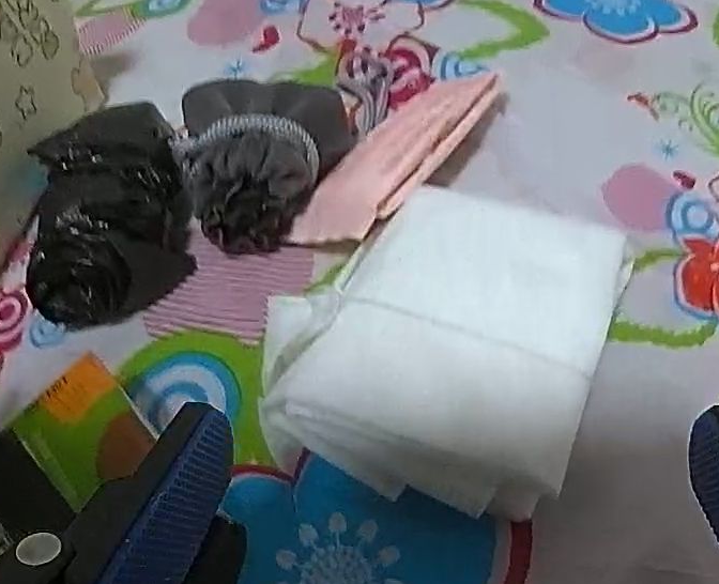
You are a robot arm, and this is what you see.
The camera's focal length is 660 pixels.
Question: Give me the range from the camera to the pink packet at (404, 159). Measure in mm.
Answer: Looks like 202 millimetres.

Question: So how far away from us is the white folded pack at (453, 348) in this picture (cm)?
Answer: 15.0 centimetres, roughly.

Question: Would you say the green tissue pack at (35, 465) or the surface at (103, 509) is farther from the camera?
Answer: Probably the green tissue pack at (35, 465).

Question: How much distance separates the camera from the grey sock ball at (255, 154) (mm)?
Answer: The depth is 196 millimetres.

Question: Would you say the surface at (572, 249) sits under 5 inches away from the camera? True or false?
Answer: False.

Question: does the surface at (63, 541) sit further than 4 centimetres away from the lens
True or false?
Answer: True.

